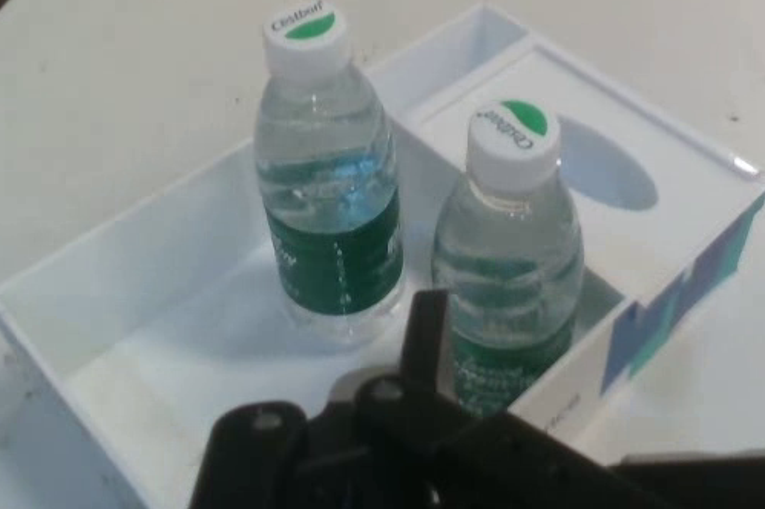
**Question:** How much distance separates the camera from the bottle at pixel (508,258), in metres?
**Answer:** I'd say 0.336 metres.

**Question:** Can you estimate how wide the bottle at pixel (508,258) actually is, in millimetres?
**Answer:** I'd say 58 millimetres.

